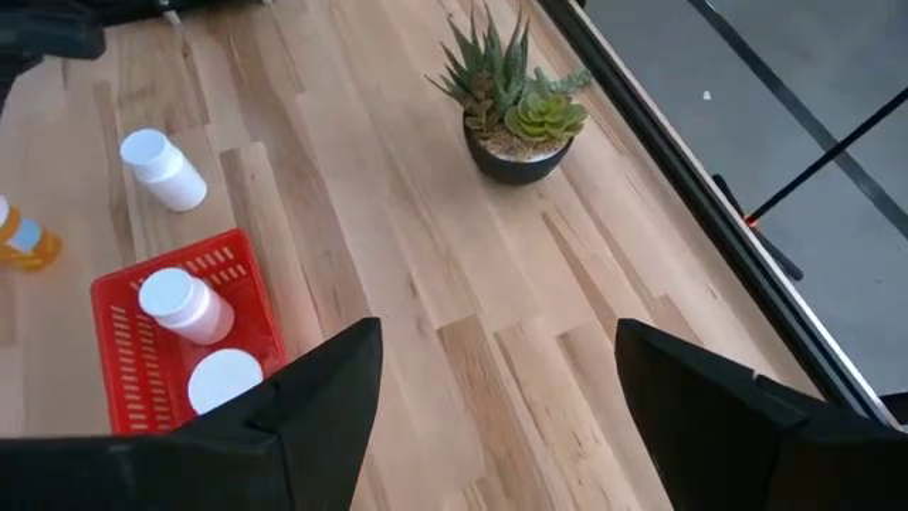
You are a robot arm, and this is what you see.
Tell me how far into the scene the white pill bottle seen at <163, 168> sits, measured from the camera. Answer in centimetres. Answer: 37.5 cm
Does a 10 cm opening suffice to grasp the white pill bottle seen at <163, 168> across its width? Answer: yes
